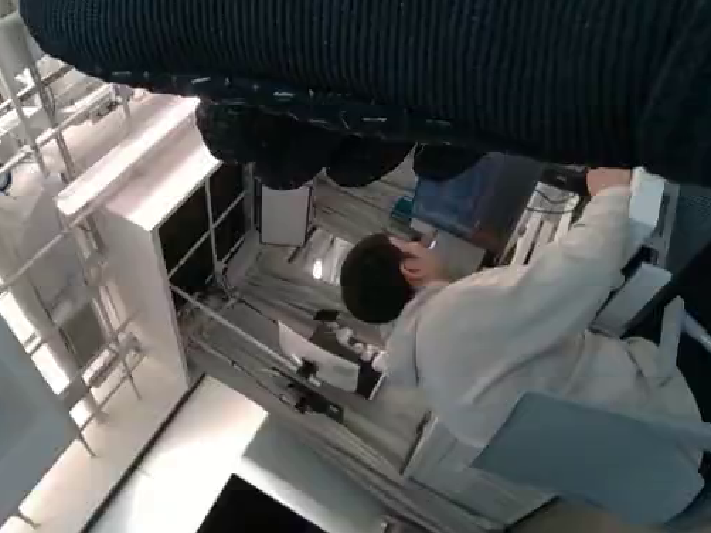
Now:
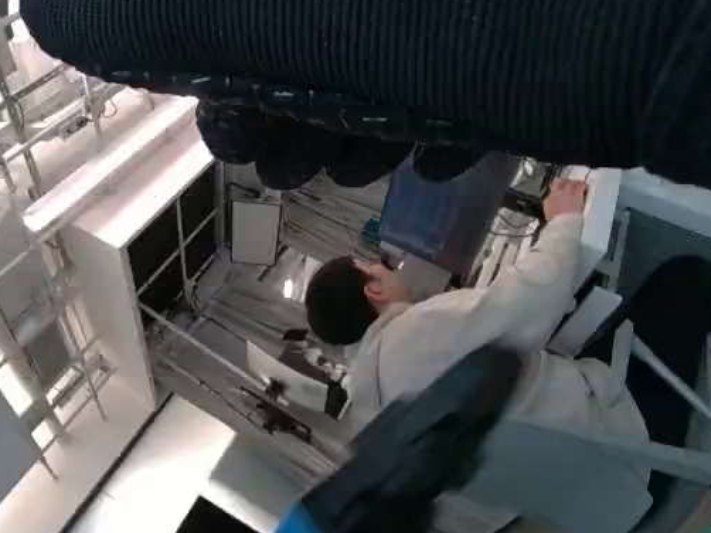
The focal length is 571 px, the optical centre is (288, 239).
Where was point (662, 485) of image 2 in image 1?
out of view
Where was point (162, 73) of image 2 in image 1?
on the gripper
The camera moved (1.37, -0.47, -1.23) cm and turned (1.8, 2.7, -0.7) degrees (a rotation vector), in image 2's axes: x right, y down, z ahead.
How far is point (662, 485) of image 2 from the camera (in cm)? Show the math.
Match in image 1: out of view, so can't triangulate
Depth: about 102.8 cm
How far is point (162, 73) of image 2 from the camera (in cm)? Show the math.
Match in image 1: it moves with the camera, so can't triangulate
Depth: about 7.9 cm
